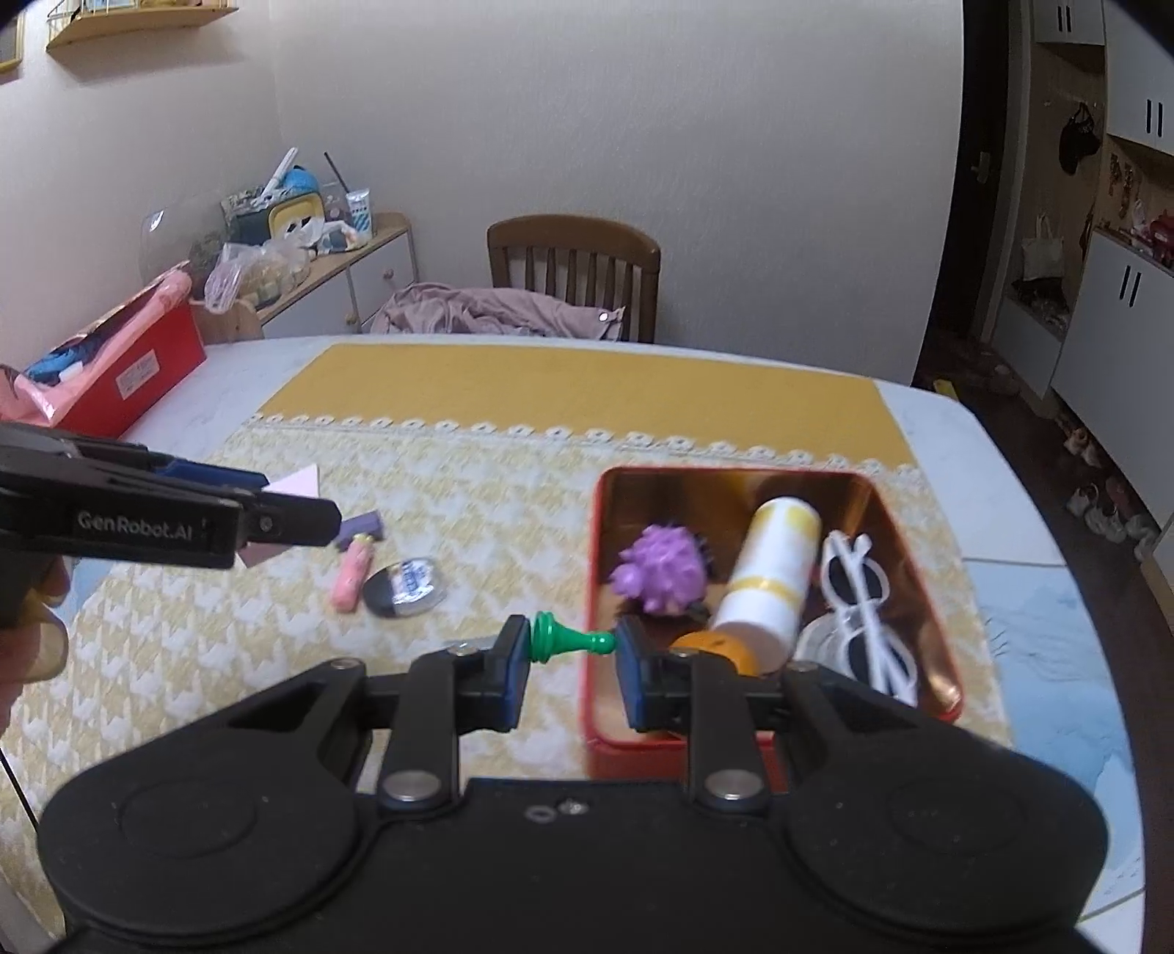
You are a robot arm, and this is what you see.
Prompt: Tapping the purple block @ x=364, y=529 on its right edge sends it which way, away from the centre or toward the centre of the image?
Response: Away from the centre

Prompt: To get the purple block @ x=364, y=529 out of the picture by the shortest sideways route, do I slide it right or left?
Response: Left

